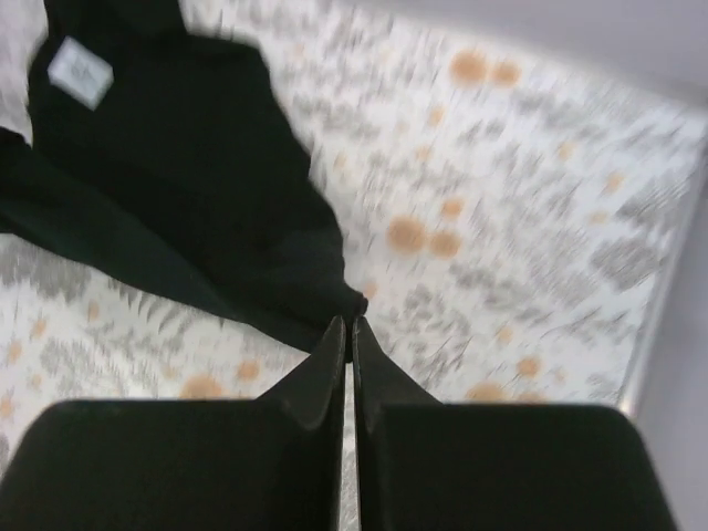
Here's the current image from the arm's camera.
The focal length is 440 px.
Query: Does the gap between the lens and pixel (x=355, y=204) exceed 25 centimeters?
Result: Yes.
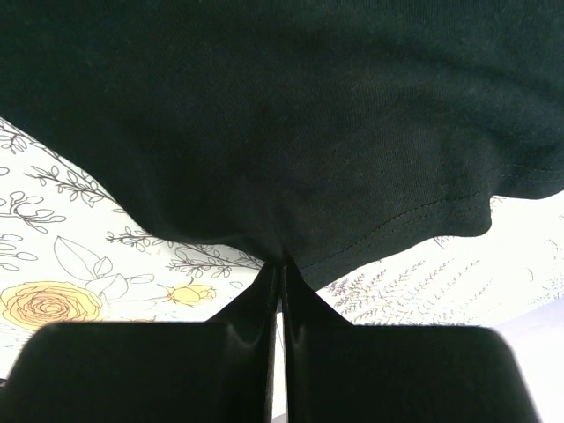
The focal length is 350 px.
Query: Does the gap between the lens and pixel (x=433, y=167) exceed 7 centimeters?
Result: Yes.
